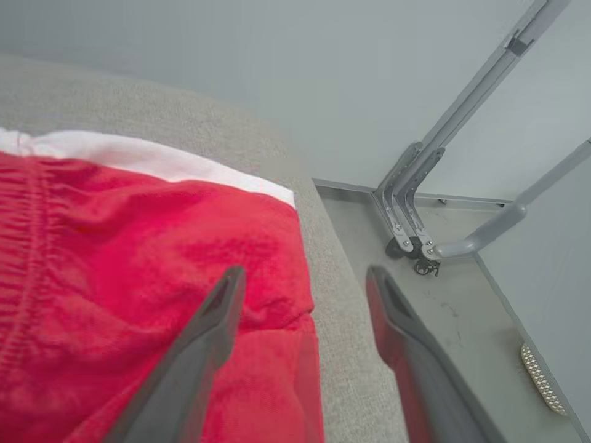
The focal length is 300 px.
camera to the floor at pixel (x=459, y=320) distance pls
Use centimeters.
Around 74.2 centimeters.
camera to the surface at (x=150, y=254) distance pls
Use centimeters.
Around 13.8 centimeters.
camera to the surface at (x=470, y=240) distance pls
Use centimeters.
Around 78.7 centimeters.
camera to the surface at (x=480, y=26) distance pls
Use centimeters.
Around 56.2 centimeters.
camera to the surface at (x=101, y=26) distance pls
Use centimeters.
Around 43.3 centimeters.
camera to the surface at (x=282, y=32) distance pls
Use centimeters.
Around 49.7 centimeters.
